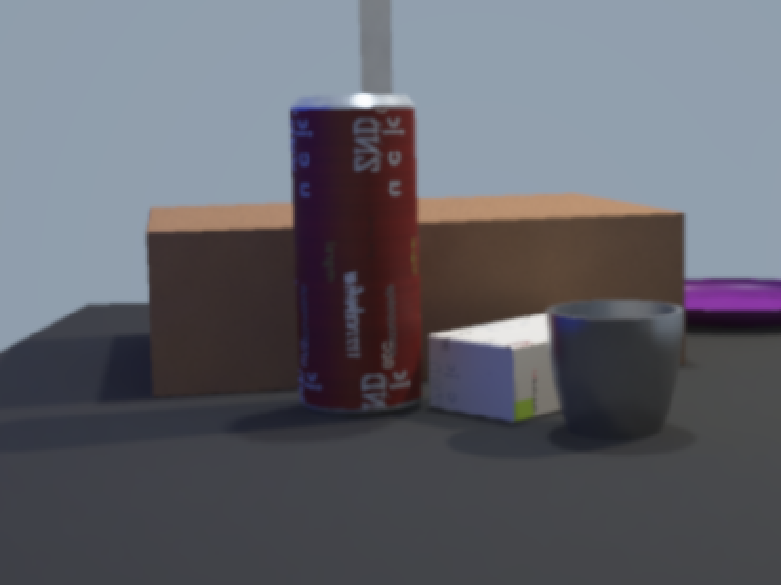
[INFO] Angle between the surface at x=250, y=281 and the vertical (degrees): 0 deg
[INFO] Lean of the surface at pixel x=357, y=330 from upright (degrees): 0 deg
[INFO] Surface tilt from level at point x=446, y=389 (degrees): 90 deg
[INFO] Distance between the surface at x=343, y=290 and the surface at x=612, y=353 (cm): 12 cm
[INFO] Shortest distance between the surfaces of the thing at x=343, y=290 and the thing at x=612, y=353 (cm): 6 cm
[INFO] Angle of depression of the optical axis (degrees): 7 deg
